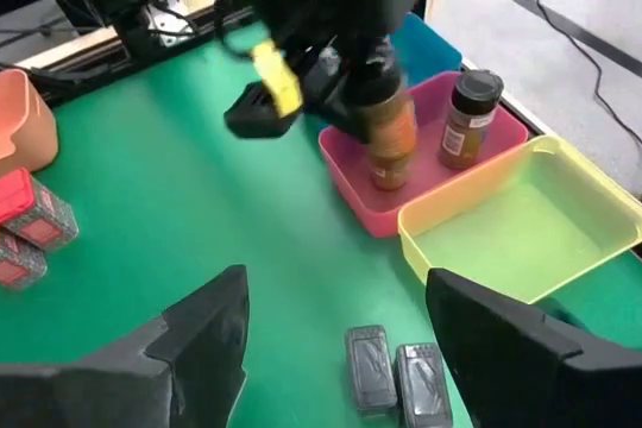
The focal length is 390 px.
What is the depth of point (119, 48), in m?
0.659
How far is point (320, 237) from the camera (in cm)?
43.5
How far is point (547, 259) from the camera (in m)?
0.379
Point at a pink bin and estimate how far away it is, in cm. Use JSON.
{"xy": [379, 215], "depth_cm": 36.6}
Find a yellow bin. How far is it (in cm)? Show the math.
Position in the image: (533, 218)
Endpoints: (489, 160), (556, 288)
Size in pixels = sqrt((556 - 489)^2 + (288 - 160)^2) = 144 px
Physical size: about 13.7 cm
Distance from the camera = focal length * physical size / size in pixels = 390 * 13.7 / 144 = 37.1 cm
